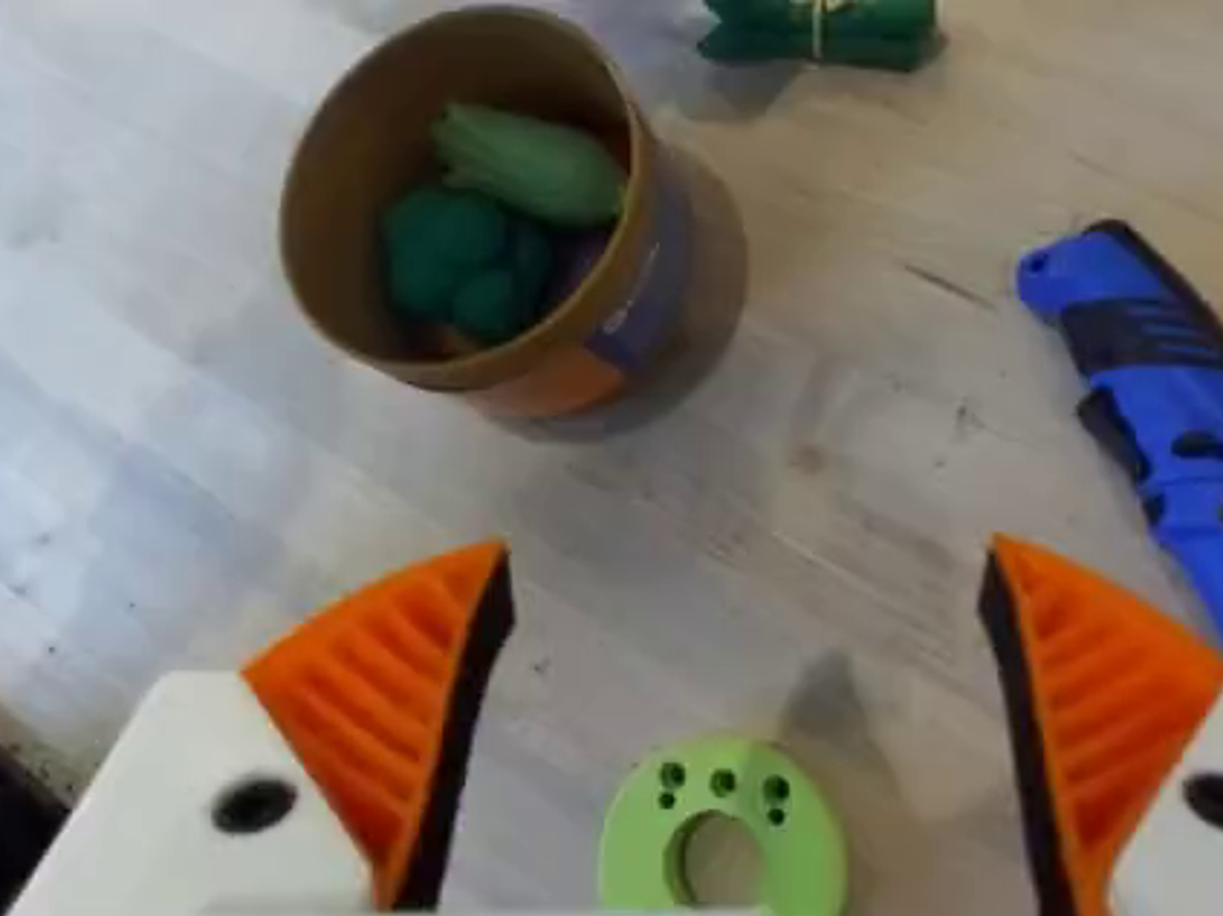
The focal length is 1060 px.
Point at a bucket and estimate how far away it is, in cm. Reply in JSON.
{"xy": [487, 56], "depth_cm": 39.1}
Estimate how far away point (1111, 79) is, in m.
0.40
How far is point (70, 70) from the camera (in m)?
0.57
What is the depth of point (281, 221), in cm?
37.8
